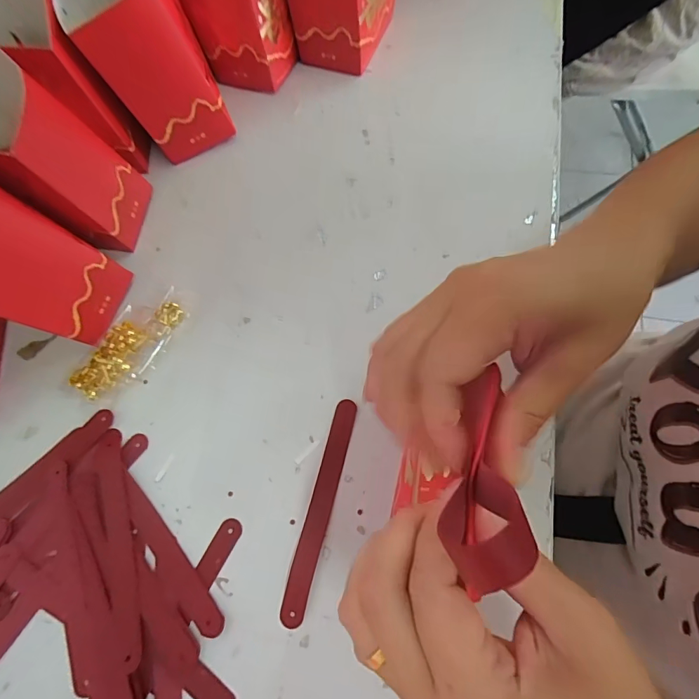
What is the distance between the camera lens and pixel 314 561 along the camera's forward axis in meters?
0.241

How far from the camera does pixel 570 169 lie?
3.920 feet

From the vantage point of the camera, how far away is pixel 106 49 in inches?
10.43

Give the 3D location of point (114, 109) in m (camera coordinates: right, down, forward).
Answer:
(-0.174, -0.179, 0.306)

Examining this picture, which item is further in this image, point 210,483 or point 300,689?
point 210,483

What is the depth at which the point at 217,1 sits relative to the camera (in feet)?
1.038

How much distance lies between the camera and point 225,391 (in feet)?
0.927

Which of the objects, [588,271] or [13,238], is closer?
[588,271]

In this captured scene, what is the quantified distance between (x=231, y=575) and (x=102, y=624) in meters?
0.075

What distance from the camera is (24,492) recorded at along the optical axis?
0.867 ft

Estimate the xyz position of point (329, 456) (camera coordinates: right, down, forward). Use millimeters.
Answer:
(-13, 68, 262)

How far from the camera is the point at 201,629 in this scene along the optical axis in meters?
0.230

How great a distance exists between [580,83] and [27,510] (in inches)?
37.49

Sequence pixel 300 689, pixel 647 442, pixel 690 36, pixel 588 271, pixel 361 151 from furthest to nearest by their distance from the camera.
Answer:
1. pixel 690 36
2. pixel 361 151
3. pixel 647 442
4. pixel 300 689
5. pixel 588 271

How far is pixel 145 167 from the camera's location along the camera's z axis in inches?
13.82

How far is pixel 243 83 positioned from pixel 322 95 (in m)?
0.074

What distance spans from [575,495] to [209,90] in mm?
422

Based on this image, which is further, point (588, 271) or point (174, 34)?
point (174, 34)

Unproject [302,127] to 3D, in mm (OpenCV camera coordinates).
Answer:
(-41, -195, 362)

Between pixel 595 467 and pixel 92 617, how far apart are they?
0.347 m

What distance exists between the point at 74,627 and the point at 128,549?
4.7 centimetres

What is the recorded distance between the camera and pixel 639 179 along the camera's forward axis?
249 mm

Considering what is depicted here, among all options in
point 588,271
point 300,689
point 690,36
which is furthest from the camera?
point 690,36
